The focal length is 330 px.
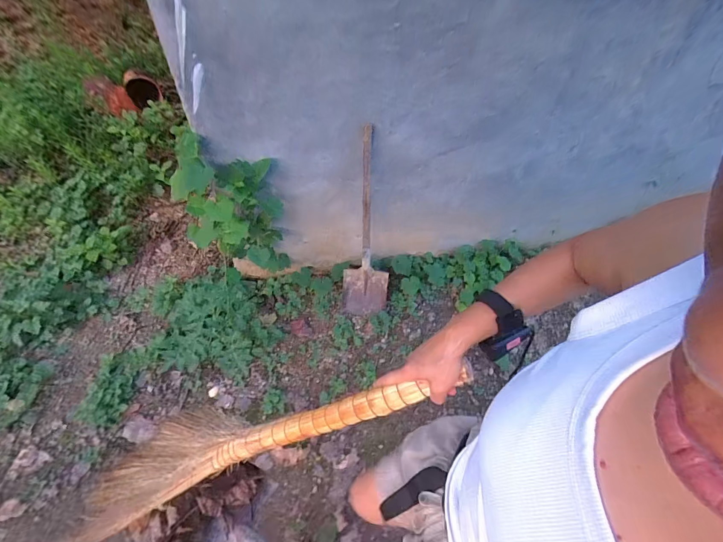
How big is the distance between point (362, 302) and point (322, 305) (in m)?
0.210

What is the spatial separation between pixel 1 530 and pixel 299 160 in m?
1.685

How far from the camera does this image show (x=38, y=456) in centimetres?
128.9

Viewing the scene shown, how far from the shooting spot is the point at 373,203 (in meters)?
1.449

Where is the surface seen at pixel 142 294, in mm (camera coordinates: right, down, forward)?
(-1207, 128, 1807)

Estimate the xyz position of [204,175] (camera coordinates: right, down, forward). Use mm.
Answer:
(-564, -342, 1177)

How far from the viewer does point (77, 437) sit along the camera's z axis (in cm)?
133.2

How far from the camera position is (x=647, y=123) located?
139.8cm

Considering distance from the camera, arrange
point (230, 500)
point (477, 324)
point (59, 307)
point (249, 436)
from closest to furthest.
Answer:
point (477, 324) < point (249, 436) < point (230, 500) < point (59, 307)

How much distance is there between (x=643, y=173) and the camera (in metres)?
1.595

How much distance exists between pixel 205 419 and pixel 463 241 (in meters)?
1.455

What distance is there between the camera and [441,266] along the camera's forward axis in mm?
1787

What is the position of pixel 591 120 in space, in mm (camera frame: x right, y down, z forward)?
(966, -634, 1379)

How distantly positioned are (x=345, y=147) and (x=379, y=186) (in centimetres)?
20.6

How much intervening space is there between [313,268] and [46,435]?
1.308m

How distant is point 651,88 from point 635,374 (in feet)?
5.434

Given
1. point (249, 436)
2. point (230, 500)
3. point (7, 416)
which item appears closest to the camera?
point (249, 436)

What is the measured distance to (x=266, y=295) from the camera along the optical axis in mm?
1688

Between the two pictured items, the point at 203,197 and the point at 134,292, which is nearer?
the point at 203,197

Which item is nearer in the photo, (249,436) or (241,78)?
(249,436)

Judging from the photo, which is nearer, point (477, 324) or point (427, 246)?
point (477, 324)

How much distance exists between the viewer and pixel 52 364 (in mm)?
1511

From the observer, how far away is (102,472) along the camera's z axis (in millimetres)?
1263
